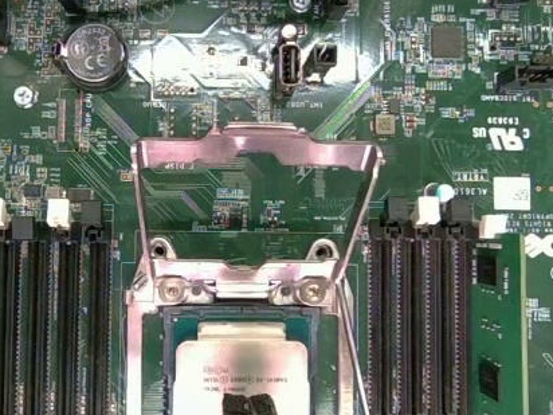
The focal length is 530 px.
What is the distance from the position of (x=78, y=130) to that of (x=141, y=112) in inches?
0.89

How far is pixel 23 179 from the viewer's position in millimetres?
172

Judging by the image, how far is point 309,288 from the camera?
178mm

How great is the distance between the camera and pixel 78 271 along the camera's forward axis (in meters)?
0.170

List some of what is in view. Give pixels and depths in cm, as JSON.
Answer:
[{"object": "cpu cover", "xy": [193, 152], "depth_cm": 12.5}]

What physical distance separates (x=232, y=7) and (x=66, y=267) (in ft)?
0.348

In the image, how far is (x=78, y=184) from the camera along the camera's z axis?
0.572 ft

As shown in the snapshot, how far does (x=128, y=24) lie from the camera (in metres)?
0.179

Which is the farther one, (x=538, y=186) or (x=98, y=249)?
(x=538, y=186)

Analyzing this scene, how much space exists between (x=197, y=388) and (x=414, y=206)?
0.091 meters

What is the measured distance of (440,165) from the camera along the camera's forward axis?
7.52 inches

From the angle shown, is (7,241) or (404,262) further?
(404,262)

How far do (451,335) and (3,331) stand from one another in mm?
149

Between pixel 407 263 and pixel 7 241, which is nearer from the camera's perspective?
pixel 7 241

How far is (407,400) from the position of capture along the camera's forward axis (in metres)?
0.183

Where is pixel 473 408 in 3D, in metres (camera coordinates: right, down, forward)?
(0.064, 0.066, 0.183)

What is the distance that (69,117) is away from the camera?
6.88 inches

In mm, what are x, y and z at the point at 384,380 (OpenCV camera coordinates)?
(36, 58, 182)
